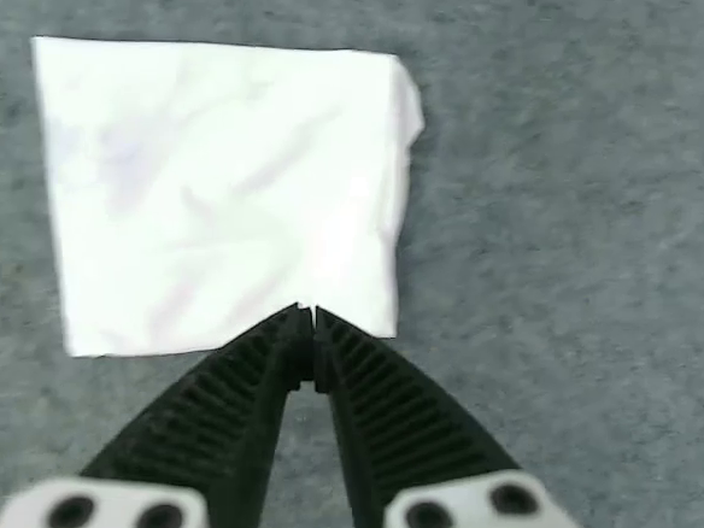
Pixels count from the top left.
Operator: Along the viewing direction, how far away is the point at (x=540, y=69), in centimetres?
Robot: Roughly 31.4 cm from the viewpoint.
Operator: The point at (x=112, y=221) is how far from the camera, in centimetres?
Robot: It's 24.5 cm away.
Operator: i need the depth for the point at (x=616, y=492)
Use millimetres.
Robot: 338 mm.
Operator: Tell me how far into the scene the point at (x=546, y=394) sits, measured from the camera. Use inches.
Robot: The depth is 12.7 in.
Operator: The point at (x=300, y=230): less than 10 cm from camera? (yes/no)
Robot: no
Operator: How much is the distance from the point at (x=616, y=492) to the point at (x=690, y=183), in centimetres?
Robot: Just about 19.3 cm.
